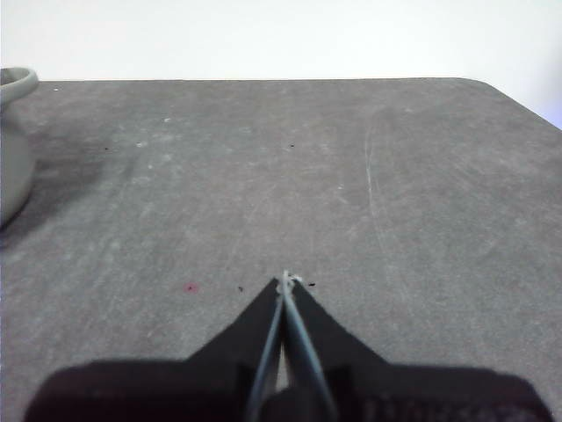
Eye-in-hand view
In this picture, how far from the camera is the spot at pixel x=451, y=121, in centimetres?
57 cm
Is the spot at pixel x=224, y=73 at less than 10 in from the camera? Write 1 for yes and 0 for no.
0
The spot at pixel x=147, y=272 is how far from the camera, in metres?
0.30 m
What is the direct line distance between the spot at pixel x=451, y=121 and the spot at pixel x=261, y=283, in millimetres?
419 mm
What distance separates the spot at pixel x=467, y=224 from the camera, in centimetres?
36 cm
